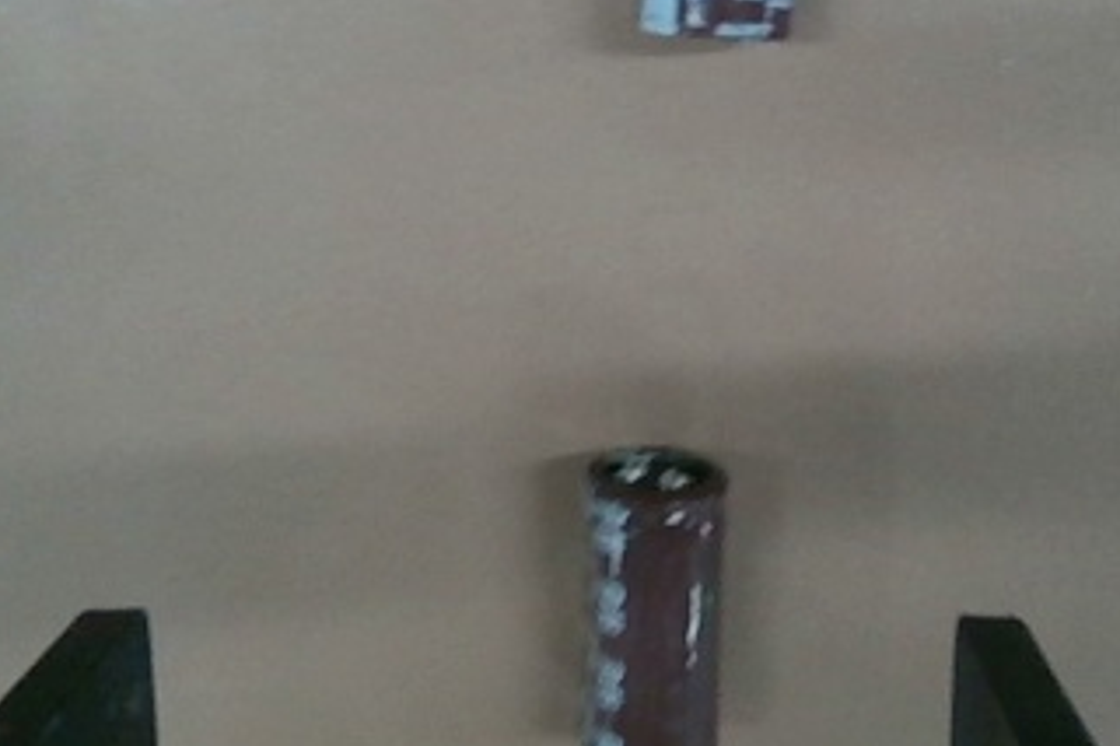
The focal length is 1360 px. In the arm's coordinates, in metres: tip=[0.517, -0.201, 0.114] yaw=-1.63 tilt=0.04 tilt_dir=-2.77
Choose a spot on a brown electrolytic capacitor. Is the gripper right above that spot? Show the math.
Brown electrolytic capacitor: at (652, 495)
Where the gripper would land: (580, 396)
Offset right in the image ~ 0.015 m
Offset up in the image ~ -0.013 m
Image right, in the arm's axes = (cos(yaw), sin(yaw)) = (cos(-1.63), sin(-1.63)) = (-0.059, -0.998)
Image up, in the arm's axes = (-sin(yaw), cos(yaw)) = (0.998, -0.059)
Move = offset right * image right + offset up * image up = 0.015 * (-0.059, -0.998) + (-0.013) * (0.998, -0.059) = (-0.014, -0.014) m
New position = tip + move = (0.517, -0.201) + (-0.014, -0.014) = (0.503, -0.215) m
Distance to move = sqrt((-0.014)**2 + (-0.014)**2) = 0.01980 m
Lined up (within 0.02 m)? 0.01980 < 0.02, so yes
